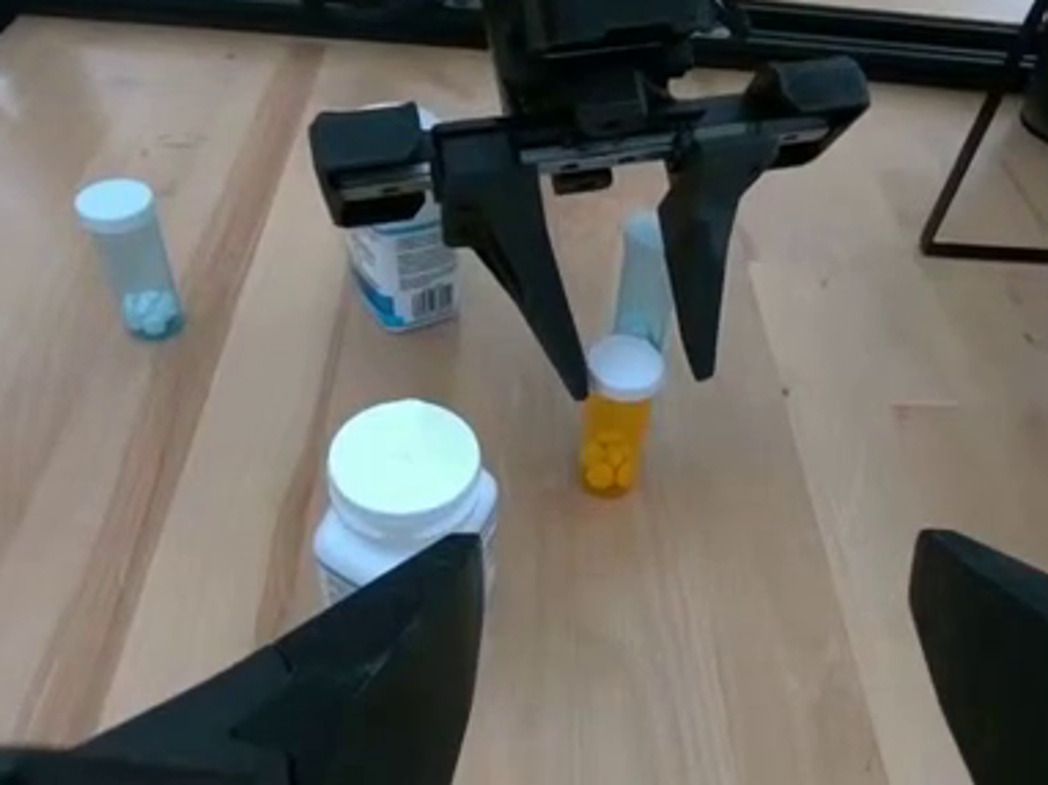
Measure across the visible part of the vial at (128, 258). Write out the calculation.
True span: about 6.5 cm
Edge pixels: (108, 179), (149, 338)
Apparent span = sqrt((149 - 108)^2 + (338 - 179)^2) = 164 px
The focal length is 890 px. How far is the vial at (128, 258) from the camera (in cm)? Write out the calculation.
Distance = focal length * true span / apparent span = 890 * 6.5 / 164 = 35.3 cm
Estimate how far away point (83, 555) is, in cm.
29.3
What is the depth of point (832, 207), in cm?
49.0
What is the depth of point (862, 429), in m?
0.375
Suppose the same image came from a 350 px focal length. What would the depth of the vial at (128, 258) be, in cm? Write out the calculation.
Distance = focal length * true span / apparent span = 350 * 6.5 / 164 = 13.9 cm
